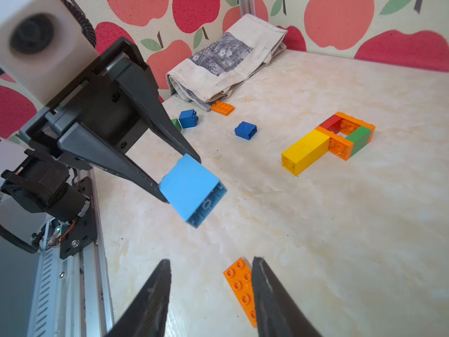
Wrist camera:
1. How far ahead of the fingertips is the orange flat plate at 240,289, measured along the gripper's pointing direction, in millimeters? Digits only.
83
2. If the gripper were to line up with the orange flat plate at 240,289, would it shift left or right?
right
